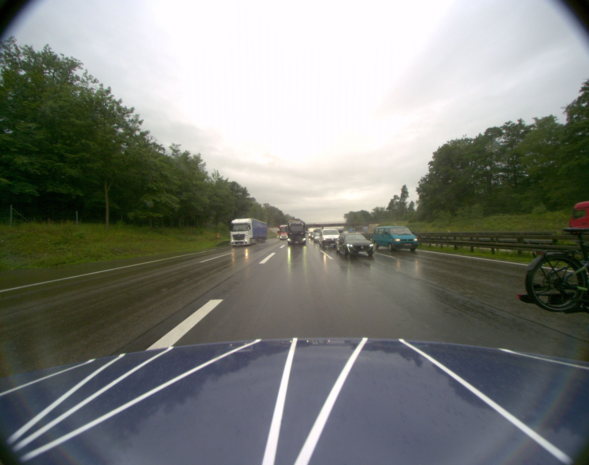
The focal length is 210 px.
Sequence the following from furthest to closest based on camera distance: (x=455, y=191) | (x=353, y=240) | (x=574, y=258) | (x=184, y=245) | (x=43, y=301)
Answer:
1. (x=455, y=191)
2. (x=184, y=245)
3. (x=353, y=240)
4. (x=43, y=301)
5. (x=574, y=258)

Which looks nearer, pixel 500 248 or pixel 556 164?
pixel 500 248

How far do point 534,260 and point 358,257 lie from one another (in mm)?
9955

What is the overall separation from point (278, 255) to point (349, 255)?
17.6ft

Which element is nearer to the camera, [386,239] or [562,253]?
[562,253]

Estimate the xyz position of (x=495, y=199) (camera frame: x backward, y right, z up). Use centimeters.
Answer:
(-4941, 4784, 838)

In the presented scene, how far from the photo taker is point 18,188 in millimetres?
15255

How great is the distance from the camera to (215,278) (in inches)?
319

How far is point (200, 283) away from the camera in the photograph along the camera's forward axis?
737cm

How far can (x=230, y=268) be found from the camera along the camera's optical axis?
34.0 ft

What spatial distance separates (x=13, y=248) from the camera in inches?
485

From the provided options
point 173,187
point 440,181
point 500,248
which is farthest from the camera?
point 440,181

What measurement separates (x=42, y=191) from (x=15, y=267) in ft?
41.4

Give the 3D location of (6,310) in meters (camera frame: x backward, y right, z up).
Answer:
(-5.18, -7.25, -1.90)

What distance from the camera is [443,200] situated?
6394cm

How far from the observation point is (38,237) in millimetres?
14349

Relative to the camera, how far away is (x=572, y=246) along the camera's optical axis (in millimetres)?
2213

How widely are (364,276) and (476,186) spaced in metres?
63.3

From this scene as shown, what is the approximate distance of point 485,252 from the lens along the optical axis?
481 inches

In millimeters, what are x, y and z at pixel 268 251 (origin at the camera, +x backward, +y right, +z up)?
(-19366, -2530, -1543)

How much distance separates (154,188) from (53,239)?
10.6 m

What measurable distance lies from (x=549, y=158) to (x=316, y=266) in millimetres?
56071

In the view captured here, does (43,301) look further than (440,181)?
No
